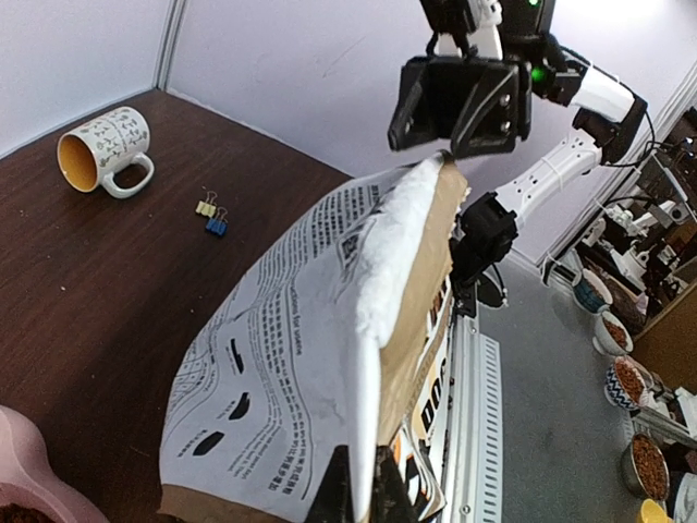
[request] From the camera, how far is the spot at 183,183 in cm? Answer in JSON.
[reply] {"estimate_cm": 50.0}
[request] From the camera, how far is the spot at 195,108 in cm? Answer in JSON.
[reply] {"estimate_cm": 67.4}
[request] From the camera, how far is the spot at 83,216 in cm? Answer in JSON.
[reply] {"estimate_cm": 37.7}
[request] From the camera, how far is the spot at 381,39 in cm? Answer in JSON.
[reply] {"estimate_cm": 59.9}
